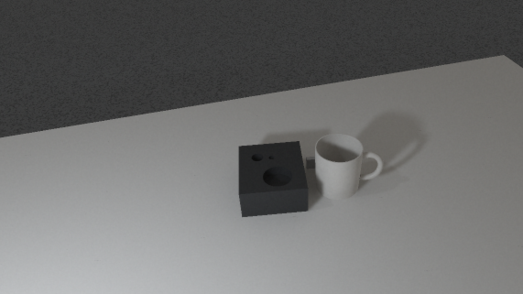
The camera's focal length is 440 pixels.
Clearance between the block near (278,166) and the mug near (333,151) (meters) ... 0.020
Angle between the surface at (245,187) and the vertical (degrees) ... 90
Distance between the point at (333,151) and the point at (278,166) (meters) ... 0.106
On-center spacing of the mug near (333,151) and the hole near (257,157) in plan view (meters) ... 0.140
